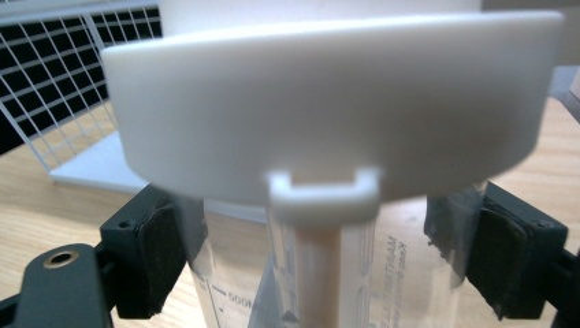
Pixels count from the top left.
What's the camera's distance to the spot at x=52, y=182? approximately 0.409 meters
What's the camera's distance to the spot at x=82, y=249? approximately 0.065 meters
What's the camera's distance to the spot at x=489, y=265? approximately 0.075 meters
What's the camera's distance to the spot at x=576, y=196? approximately 0.254 meters
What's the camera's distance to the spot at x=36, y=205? approximately 0.368 meters
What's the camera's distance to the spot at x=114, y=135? approximately 0.486 meters
